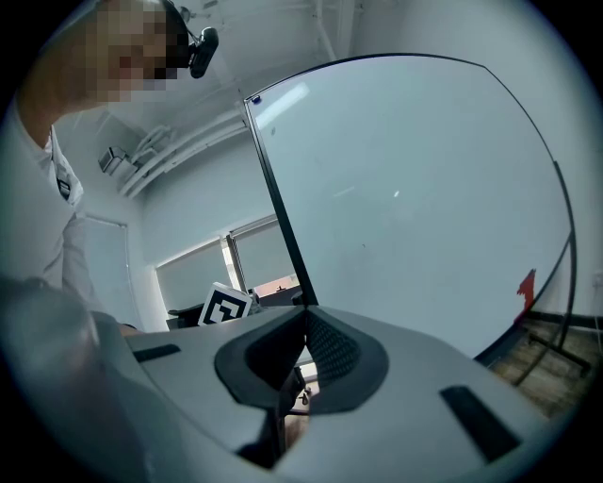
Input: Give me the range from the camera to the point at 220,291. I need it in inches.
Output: Around 8.0in.
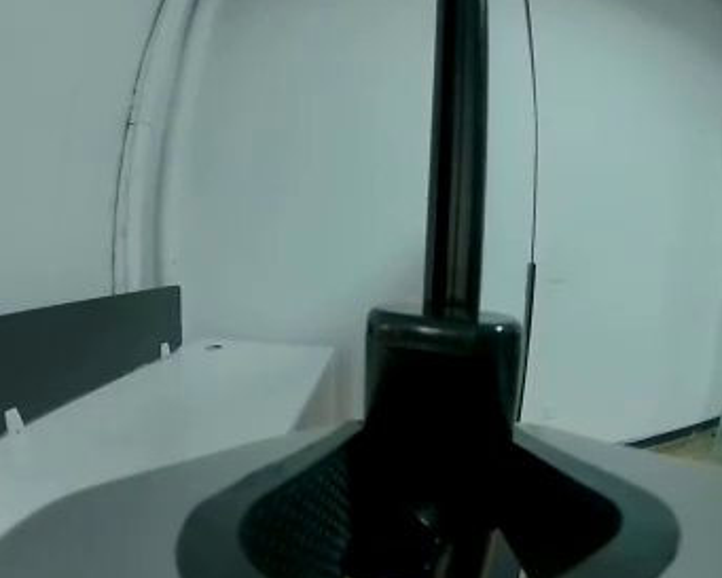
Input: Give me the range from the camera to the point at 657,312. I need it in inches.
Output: Around 51.6in.
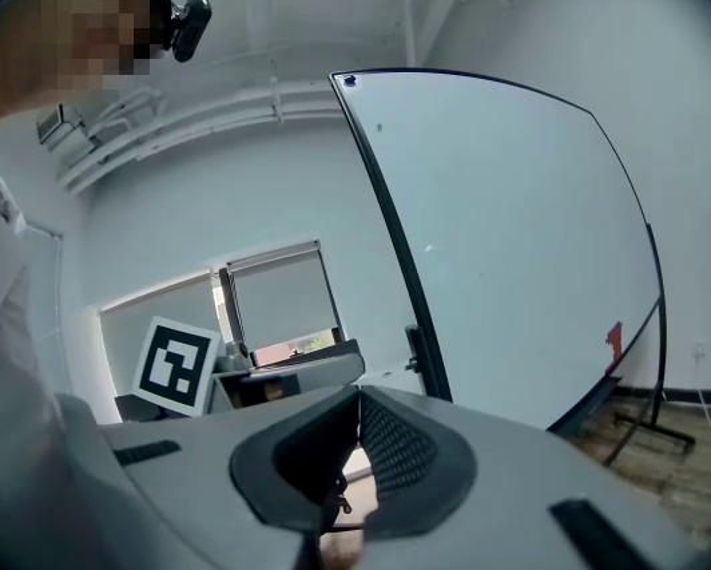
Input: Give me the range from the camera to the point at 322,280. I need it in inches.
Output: Around 58.7in.
